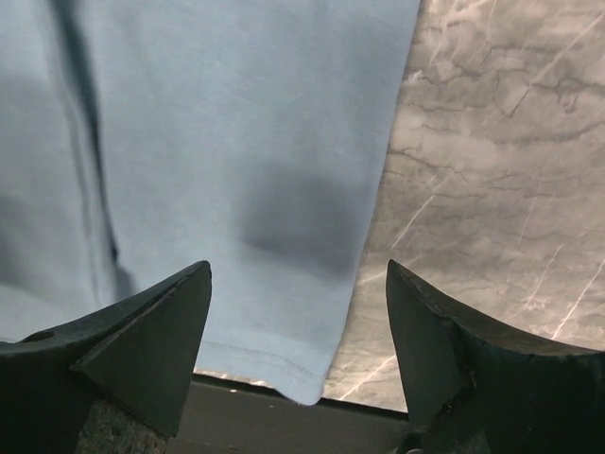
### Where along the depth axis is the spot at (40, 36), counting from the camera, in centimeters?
13.7 cm

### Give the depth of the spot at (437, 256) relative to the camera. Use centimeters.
17.3 cm

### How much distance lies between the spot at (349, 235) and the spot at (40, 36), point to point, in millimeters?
144 mm

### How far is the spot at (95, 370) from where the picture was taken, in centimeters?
7.0 cm

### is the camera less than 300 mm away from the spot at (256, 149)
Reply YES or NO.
YES

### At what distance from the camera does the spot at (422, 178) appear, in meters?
0.154 m

